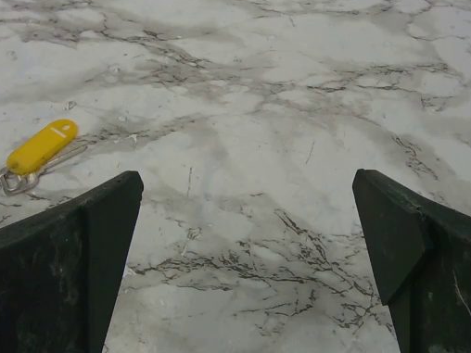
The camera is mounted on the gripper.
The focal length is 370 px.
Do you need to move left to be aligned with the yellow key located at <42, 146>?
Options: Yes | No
Yes
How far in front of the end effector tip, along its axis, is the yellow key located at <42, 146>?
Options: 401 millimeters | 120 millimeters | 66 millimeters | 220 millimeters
66 millimeters
